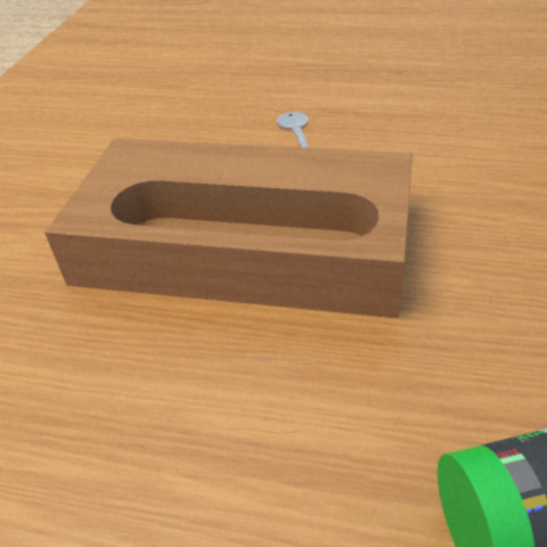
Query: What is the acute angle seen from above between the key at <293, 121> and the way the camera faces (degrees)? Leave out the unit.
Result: 2
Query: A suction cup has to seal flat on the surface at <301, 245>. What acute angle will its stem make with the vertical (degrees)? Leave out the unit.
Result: 0
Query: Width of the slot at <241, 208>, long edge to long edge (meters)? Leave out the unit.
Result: 0.05
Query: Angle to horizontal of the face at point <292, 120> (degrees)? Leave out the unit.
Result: 0
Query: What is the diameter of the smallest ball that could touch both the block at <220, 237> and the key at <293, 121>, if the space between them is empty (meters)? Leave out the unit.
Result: 0.06
